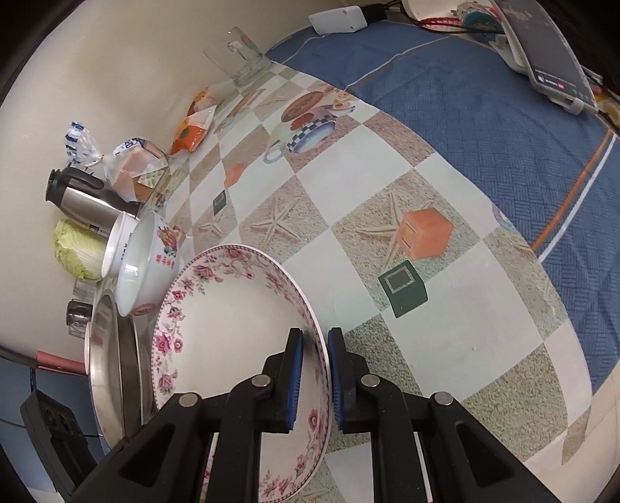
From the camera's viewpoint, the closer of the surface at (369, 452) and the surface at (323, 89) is the surface at (369, 452).
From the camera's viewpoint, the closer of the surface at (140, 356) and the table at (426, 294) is the table at (426, 294).
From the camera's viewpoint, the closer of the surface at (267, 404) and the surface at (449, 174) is the surface at (267, 404).
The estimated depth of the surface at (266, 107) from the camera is 244mm.
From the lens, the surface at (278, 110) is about 225mm away.
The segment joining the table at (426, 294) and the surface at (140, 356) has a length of 277mm.
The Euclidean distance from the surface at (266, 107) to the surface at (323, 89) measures 86mm.
